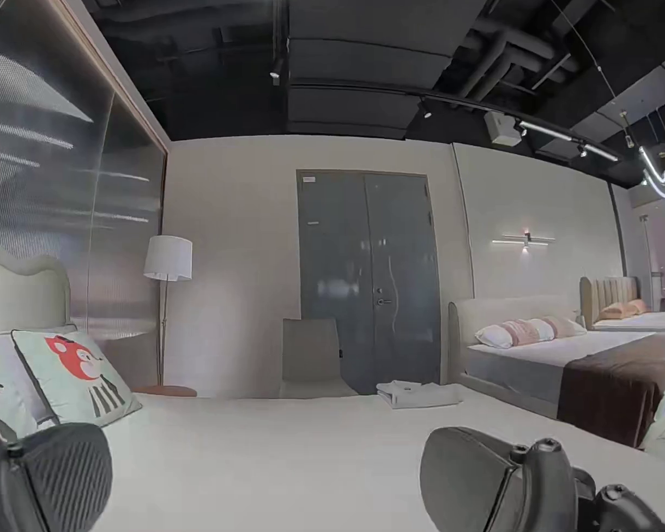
Who's closer to the camera, point (345, 144) or point (204, 330)?

In the comparison between point (345, 144) and point (204, 330), the closer to the camera is point (204, 330).

which is nearer, point (180, 481) or point (426, 268)

The nearer to the camera, of point (180, 481) and point (426, 268), is point (180, 481).

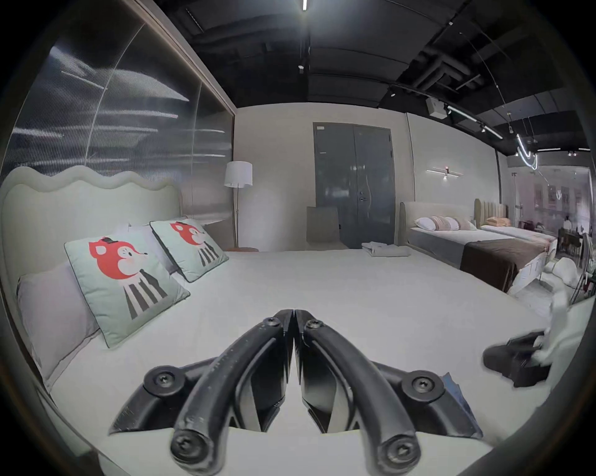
Who's closer to the camera, point (345, 250) or point (197, 155)?

In the comparison between point (345, 250) and point (197, 155), the closer to the camera is point (345, 250).

which is nearer, point (202, 312) or point (306, 85)

The nearer to the camera, of point (202, 312) and point (306, 85), is point (202, 312).

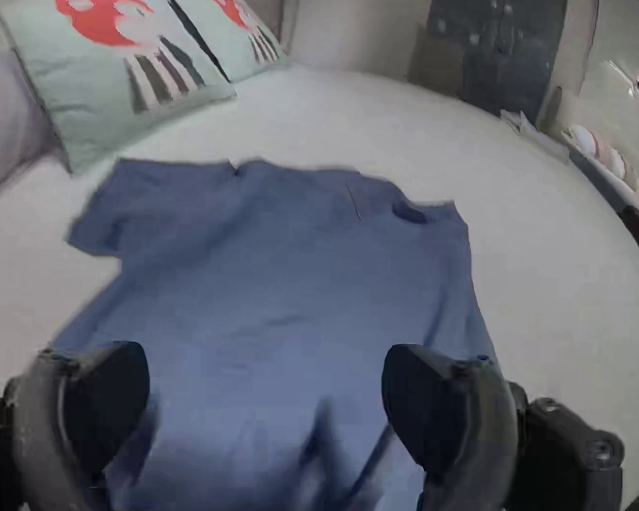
Who's closer to the camera, point (107, 253) or point (279, 429)?

In the comparison between point (107, 253) and point (279, 429), the closer to the camera is point (279, 429).

which is nearer, point (215, 147) or point (343, 333)

The nearer to the camera, of point (215, 147) and point (343, 333), is point (343, 333).

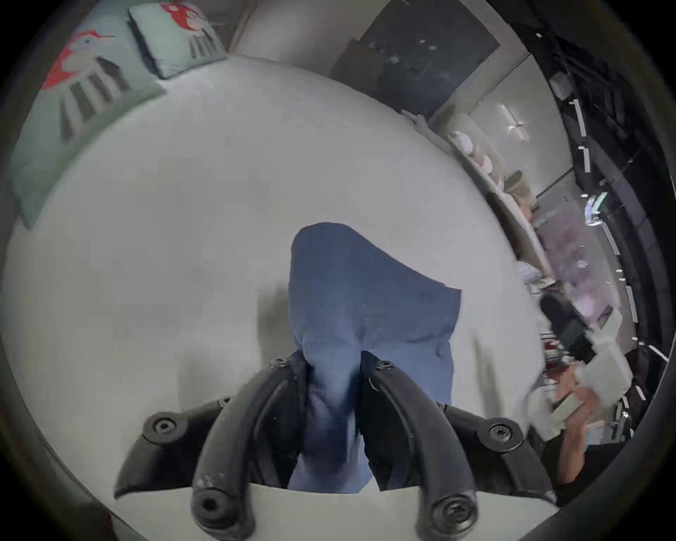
Who's closer to the camera, point (204, 317) or point (463, 122)?

In the comparison between point (204, 317) and point (463, 122), the closer to the camera is point (204, 317).

which is nearer, point (365, 120) or point (477, 265)

The nearer to the camera, of point (365, 120) and point (477, 265), is point (477, 265).

